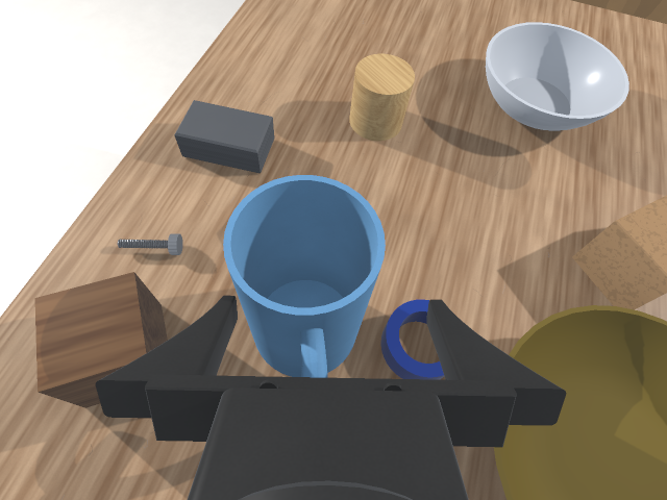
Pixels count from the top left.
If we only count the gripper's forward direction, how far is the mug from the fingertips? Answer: About 9.1 cm
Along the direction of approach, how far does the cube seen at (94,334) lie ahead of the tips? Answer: About 2.8 cm
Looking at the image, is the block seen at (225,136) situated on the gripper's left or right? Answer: Left
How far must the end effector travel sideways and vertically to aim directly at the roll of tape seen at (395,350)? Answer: 3.6 cm right / 6.4 cm down
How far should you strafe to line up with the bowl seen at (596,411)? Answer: 15.7 cm right
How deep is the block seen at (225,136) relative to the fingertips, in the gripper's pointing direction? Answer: About 17.0 cm
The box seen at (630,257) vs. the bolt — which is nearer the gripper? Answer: The bolt
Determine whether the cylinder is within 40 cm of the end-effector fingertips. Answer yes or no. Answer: Yes
